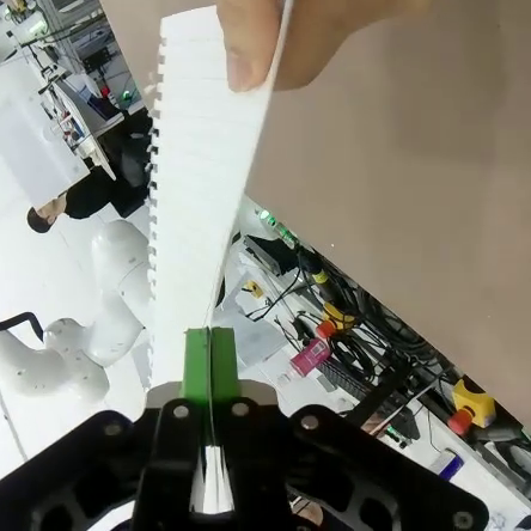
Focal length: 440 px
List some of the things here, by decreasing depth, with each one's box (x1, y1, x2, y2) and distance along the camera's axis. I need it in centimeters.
1. pink bottle: [291, 337, 331, 377]; 116.7 cm
2. black keyboard: [318, 359, 420, 440]; 98.5 cm

